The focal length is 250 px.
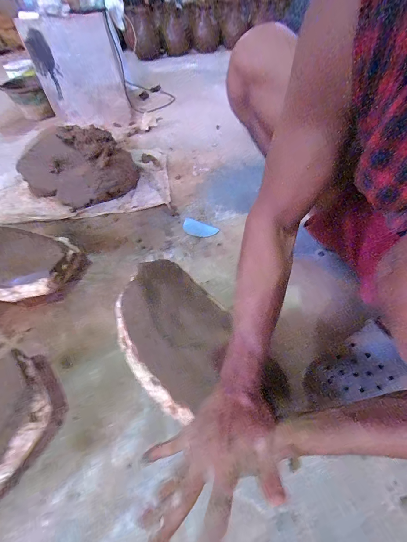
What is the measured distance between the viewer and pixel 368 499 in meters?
0.368

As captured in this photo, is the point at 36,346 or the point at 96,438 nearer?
the point at 96,438

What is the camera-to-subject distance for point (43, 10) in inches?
41.99

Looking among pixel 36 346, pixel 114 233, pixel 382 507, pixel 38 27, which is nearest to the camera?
pixel 382 507

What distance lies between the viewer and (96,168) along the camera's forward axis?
0.828 m

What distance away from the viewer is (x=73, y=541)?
35.1cm

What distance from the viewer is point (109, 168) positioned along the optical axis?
846mm

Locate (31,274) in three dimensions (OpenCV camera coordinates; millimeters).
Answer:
(-375, 8, 555)

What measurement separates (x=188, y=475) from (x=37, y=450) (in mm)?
300

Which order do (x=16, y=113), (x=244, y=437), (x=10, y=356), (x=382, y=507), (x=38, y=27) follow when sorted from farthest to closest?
(x=16, y=113) > (x=38, y=27) > (x=10, y=356) > (x=382, y=507) > (x=244, y=437)

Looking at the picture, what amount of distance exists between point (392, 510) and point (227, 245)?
0.571m

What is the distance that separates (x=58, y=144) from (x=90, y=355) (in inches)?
29.57

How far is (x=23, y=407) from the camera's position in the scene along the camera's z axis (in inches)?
15.26

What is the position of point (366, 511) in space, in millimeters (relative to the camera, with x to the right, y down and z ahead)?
(232, 342, 360)

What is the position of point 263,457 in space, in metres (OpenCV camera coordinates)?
(0.063, 0.197, 0.268)

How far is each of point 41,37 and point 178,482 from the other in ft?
5.464

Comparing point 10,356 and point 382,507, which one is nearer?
point 382,507

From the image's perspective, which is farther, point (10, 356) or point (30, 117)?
point (30, 117)

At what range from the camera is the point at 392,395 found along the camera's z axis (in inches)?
12.90

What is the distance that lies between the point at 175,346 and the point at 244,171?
2.453 feet

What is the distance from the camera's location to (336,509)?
366mm

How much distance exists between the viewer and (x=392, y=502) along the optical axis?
36.2 cm

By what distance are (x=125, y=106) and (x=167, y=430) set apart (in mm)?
1557
